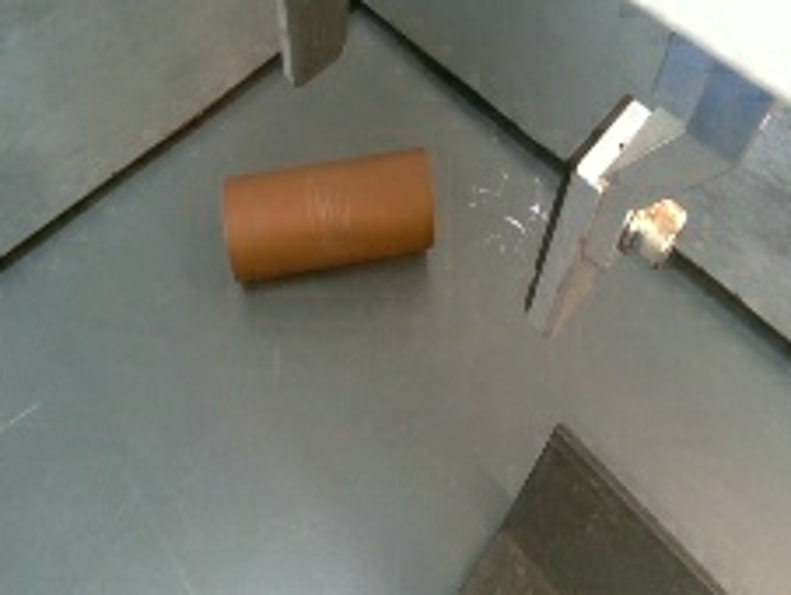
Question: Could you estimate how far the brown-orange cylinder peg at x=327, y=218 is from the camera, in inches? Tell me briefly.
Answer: From the viewpoint of this photo, the brown-orange cylinder peg at x=327, y=218 is 10.3 inches away.

